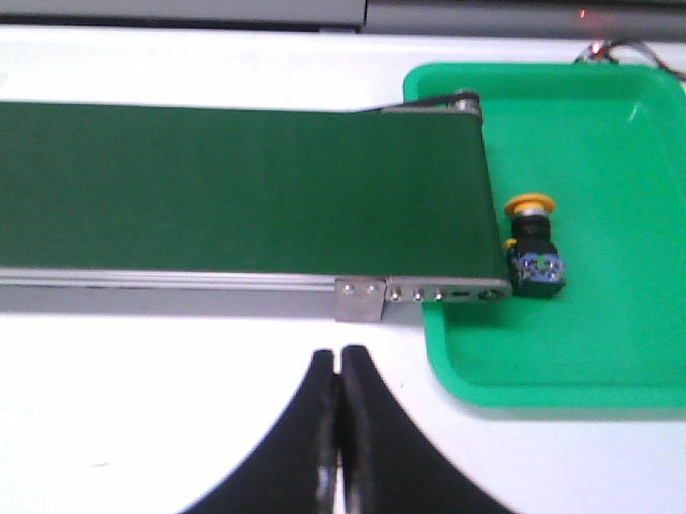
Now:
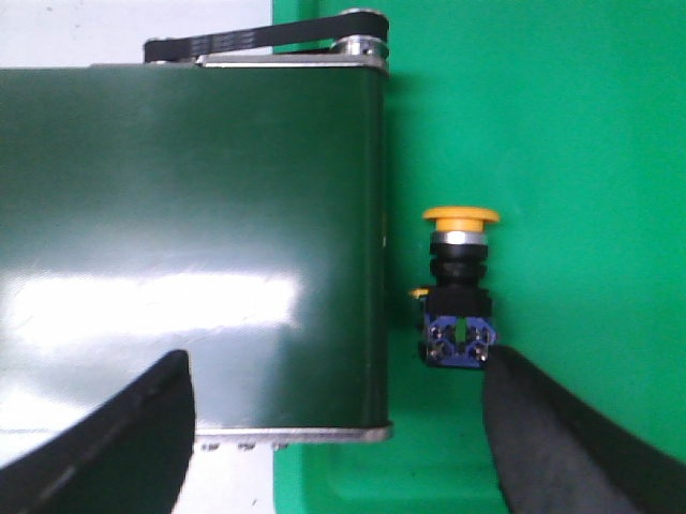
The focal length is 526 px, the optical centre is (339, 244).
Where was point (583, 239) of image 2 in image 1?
[610, 230]
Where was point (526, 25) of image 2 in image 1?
[550, 119]
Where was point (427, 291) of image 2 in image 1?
[516, 240]
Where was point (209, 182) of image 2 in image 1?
[387, 160]
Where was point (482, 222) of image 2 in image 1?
[544, 206]
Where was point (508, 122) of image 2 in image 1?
[548, 167]
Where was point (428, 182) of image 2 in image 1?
[502, 197]
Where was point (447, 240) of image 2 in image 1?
[524, 214]
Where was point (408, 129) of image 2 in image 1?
[485, 169]
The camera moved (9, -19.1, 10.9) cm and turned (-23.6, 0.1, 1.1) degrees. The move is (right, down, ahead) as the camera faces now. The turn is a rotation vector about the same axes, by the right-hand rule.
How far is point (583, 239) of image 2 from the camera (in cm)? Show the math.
In image 1: (610, 230)
Lens distortion: small
Without the rotation = (610, 230) rotated by (23.6, -0.1, -1.1) degrees = (635, -9)
Parallax in y = -9 - 239 = -248 px
Pixels from centre = -9 - 244 = -253 px
Depth = (focal length * move down - pixels from centre * move ahead) / parallax = (526 * (-19.1) - (-253) * 10.9) / (-248) = (-10046.6 - (-2757.7)) / (-248) = -7288.9 / (-248) = 29.4 cm
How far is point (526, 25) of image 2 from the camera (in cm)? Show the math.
In image 1: (550, 119)
Lens distortion: small
Without the rotation = (550, 119) rotated by (23.6, -0.1, -1.1) degrees = (590, -157)
Parallax in y = -157 - 25 = -182 px
Pixels from centre = -157 - 244 = -401 px
Depth = (focal length * move down - pixels from centre * move ahead) / parallax = (526 * (-19.1) - (-401) * 10.9) / (-182) = (-10046.6 - (-4370.9)) / (-182) = -5675.7 / (-182) = 31.2 cm
